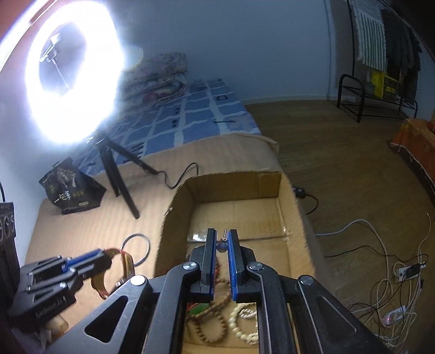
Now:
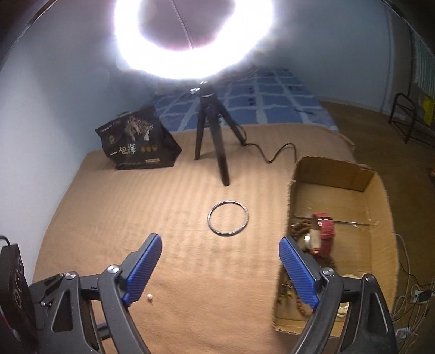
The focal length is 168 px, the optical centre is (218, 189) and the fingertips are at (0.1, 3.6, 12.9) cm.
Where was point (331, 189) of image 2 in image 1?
[234, 203]
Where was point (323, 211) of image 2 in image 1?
[222, 230]
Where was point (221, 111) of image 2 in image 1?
[118, 151]
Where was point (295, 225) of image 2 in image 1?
[189, 251]
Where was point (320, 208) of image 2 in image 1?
[218, 228]
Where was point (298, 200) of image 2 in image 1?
[193, 223]
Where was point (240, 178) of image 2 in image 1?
[146, 209]
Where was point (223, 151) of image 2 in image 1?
[125, 187]
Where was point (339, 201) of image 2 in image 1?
[244, 215]
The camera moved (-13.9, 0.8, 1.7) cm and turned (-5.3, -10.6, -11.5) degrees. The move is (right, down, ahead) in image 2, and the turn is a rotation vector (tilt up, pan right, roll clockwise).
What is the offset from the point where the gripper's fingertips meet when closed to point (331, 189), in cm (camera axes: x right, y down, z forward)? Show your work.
Same point in image 1: (234, 203)
Lens distortion: too large to triangulate
Estimated depth ≈ 26.8 cm
Right of the camera ≈ 21.6 cm
Down from the camera ≈ -0.1 cm
Offset = (right, down, depth) - fingertips = (21.6, -0.1, 26.8) - (0.1, 3.6, 12.9) = (21.5, -3.7, 13.9) cm
If I closed now, would that point be between the fingertips? no
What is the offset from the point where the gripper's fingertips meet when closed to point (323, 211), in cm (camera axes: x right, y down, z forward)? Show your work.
Same point in image 1: (222, 230)
Lens distortion: too large to triangulate
Estimated depth ≈ 24.6 cm
Right of the camera ≈ 18.1 cm
Down from the camera ≈ 3.7 cm
Offset = (right, down, depth) - fingertips = (18.1, 3.7, 24.6) - (0.1, 3.6, 12.9) = (18.0, 0.1, 11.7) cm
If I closed now, would that point be between the fingertips? no
